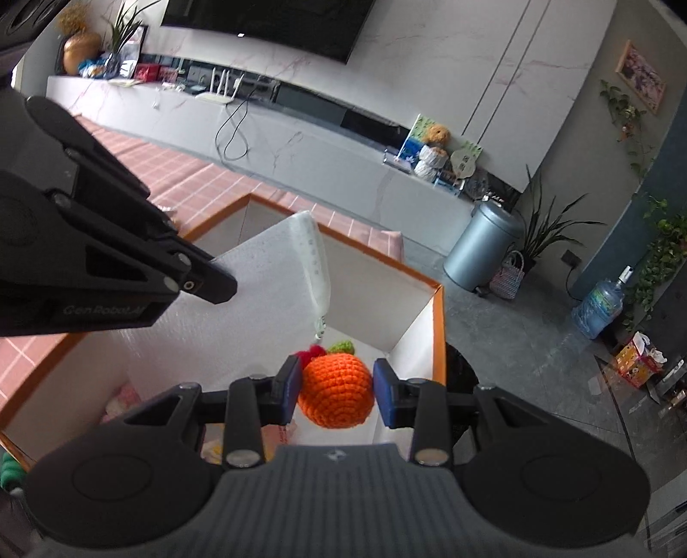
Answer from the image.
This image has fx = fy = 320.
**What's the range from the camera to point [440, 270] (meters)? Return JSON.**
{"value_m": 1.51}

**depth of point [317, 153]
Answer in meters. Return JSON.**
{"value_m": 1.41}

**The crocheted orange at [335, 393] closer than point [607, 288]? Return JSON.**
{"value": true}

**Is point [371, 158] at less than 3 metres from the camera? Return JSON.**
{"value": true}

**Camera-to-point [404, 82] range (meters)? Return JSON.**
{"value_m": 1.35}

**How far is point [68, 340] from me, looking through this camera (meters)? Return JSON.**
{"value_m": 0.12}

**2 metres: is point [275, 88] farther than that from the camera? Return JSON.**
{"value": false}

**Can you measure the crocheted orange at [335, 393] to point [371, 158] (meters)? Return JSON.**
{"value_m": 1.44}

